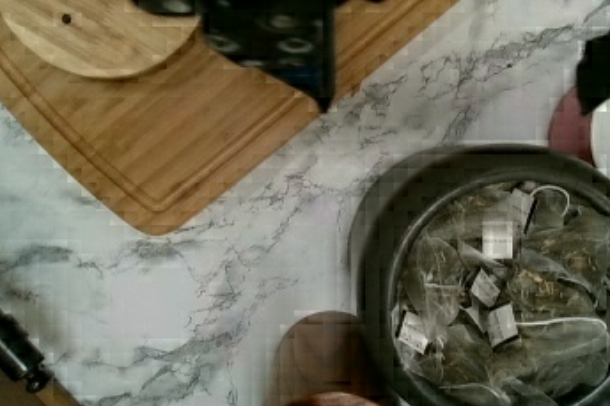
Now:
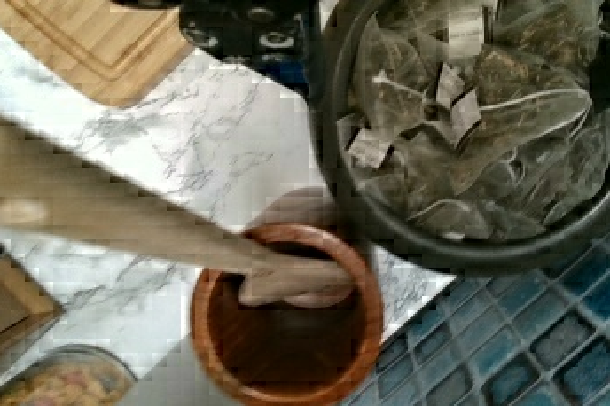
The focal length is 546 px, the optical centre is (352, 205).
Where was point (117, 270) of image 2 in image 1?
[143, 379]
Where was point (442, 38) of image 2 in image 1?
[479, 243]
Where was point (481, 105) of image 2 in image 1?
[517, 319]
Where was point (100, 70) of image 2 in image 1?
[147, 203]
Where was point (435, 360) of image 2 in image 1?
out of view
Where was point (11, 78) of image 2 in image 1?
[55, 199]
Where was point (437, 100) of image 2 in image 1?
[471, 291]
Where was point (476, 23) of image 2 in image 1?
[506, 235]
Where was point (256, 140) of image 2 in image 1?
[283, 267]
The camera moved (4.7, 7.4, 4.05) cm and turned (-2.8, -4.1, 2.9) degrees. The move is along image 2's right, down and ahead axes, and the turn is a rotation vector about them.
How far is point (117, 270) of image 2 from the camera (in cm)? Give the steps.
Match in image 1: (143, 379)
Lens distortion: small
With the camera's turn undone = (143, 379) rotated by (2.8, 4.1, -2.9) degrees = (197, 355)
Shift in y = 355 − 270 = 85 px
Pixels from centre = 355 − 205 = 150 px
Depth = (focal length × move down − pixels from centre × move ahead) / shift = (546 × 7.4 − 150 × 4.05) / 85 = (4040.4 − 607.5) / 85 = 3432.9 / 85 = 40.4 cm
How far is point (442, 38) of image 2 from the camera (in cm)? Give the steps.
Match in image 1: (479, 243)
Lens distortion: small
With the camera's turn undone = (479, 243) rotated by (2.8, 4.1, -2.9) degrees = (522, 209)
Shift in y = 209 − 38 = 171 px
Pixels from centre = 209 − 205 = 4 px
Depth = (focal length × move down − pixels from centre × move ahead) / shift = (546 × 7.4 − 4 × 4.05) / 171 = (4040.4 − 16.2) / 171 = 4024.2 / 171 = 23.5 cm
